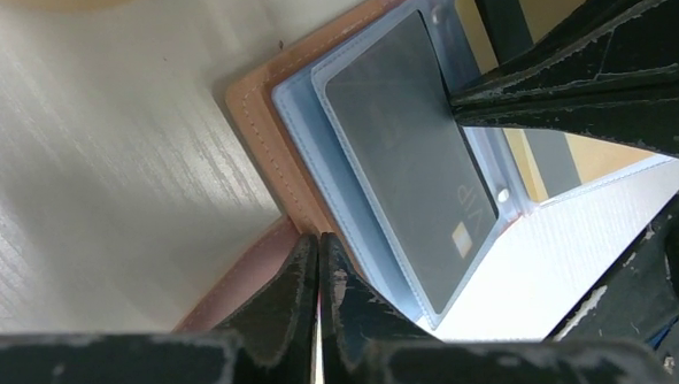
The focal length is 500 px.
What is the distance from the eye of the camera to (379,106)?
14.6 cm

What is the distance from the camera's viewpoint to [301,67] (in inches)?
5.39

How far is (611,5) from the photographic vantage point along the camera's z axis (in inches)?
5.67

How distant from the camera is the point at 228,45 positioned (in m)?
0.132

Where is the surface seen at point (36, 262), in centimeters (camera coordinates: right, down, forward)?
(-7.3, 1.7, 11.7)

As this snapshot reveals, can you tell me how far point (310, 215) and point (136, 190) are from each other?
0.163 feet

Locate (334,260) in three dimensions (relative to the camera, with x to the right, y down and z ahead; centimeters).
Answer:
(-0.1, 1.6, 11.7)

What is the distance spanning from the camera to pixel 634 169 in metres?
0.177

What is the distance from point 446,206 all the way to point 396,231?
0.026m

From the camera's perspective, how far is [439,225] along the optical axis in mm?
166

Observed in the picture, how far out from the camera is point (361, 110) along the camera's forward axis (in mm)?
140

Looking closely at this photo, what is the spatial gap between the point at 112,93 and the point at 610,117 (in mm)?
121

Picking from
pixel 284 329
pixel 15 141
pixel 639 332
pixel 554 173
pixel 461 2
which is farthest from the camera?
pixel 639 332

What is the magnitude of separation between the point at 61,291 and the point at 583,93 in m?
0.140

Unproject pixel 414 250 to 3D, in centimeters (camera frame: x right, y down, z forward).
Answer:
(2.3, 1.8, 15.7)

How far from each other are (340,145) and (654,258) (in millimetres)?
218

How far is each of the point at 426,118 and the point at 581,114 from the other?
48mm

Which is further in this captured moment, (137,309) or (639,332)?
(639,332)

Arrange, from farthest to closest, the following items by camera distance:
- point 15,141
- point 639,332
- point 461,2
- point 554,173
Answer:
point 639,332 > point 554,173 > point 461,2 > point 15,141

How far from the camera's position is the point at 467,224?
17.7 cm

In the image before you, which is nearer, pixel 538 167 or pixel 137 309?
pixel 137 309

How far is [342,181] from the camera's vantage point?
0.145 m
